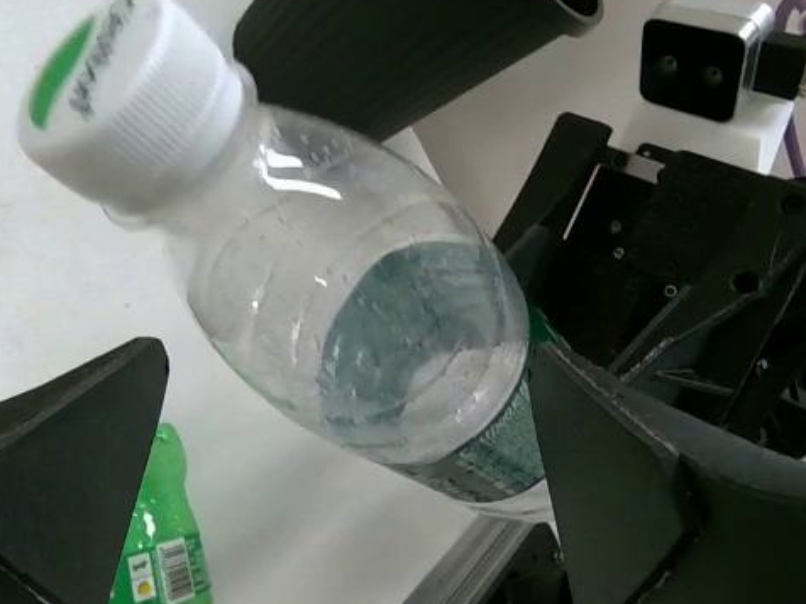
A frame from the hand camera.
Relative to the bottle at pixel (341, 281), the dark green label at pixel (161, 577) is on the left in the image.
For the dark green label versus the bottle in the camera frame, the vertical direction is down.
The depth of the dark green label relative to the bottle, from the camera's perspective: farther.
